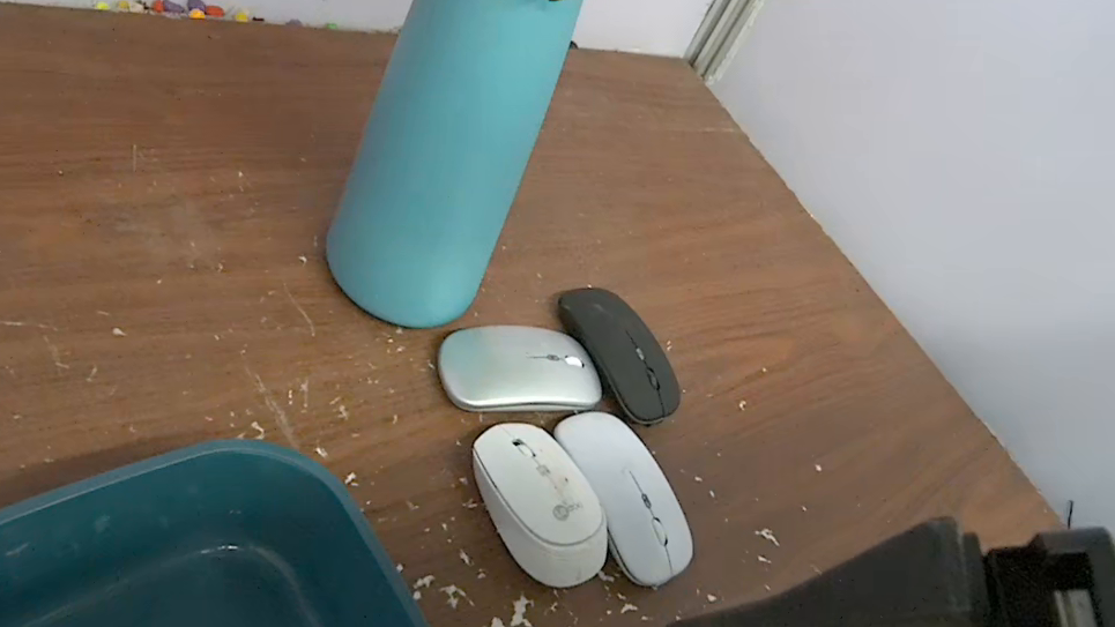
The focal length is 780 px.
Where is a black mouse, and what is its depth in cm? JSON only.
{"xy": [604, 326], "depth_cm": 53.3}
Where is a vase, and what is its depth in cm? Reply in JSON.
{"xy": [482, 46], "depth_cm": 35.8}
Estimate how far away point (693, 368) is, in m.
0.58
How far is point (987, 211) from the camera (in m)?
0.73
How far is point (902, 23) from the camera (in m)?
0.75
